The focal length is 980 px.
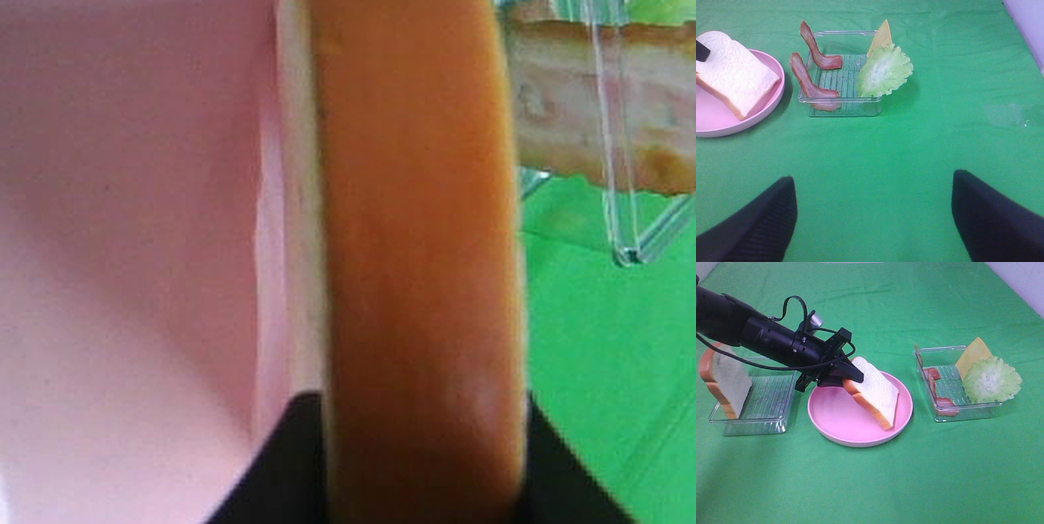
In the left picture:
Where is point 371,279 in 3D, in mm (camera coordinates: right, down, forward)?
(2, 1, 87)

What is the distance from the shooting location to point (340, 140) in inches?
3.48

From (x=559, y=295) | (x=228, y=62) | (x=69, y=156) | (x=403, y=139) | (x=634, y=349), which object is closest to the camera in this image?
(x=403, y=139)

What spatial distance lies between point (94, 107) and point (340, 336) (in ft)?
0.348

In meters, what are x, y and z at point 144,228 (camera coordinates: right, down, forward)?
(-0.039, -0.006, 0.190)

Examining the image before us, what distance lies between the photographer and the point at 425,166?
89mm

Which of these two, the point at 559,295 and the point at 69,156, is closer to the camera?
the point at 69,156

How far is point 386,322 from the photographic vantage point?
87 mm

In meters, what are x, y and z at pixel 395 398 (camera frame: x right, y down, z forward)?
(0.004, 0.012, 0.087)

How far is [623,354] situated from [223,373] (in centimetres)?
22.0

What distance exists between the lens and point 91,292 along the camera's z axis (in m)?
0.183

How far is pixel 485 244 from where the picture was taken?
0.088m

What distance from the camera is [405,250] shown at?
0.288 feet

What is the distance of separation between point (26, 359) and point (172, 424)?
37mm

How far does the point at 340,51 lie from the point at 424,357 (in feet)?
0.095

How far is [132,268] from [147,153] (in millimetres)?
22

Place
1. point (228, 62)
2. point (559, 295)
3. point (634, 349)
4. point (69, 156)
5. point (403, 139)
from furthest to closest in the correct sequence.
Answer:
1. point (634, 349)
2. point (559, 295)
3. point (228, 62)
4. point (69, 156)
5. point (403, 139)

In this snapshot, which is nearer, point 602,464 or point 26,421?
point 602,464

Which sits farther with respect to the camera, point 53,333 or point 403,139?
point 53,333

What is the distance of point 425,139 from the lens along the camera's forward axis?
8.9cm

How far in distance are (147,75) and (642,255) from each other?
0.491ft

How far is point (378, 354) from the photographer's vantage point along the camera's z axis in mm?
87

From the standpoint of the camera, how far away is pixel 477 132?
0.294ft
